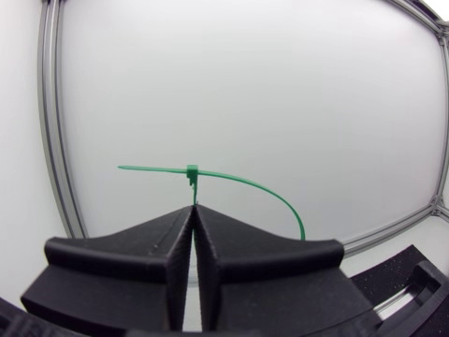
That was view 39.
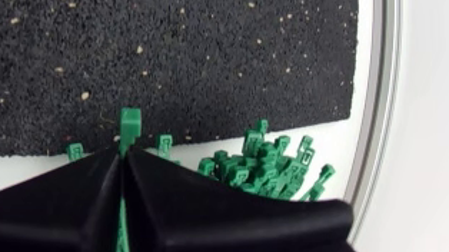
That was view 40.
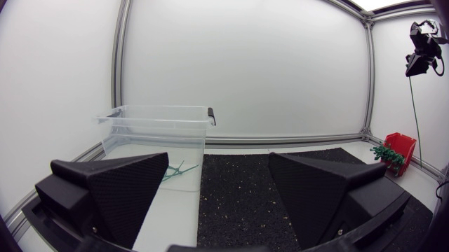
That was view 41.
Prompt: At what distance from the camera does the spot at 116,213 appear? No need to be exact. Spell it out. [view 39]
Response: Seventeen inches

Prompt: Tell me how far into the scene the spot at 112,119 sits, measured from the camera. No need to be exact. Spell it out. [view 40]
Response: Eight inches

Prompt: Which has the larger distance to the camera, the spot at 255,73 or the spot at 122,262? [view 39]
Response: The spot at 255,73

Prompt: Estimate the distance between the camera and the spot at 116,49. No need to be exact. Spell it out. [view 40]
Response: Eight inches

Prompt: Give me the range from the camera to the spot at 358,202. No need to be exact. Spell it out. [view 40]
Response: Nineteen inches

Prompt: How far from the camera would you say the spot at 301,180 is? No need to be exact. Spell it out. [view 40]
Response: Eight inches

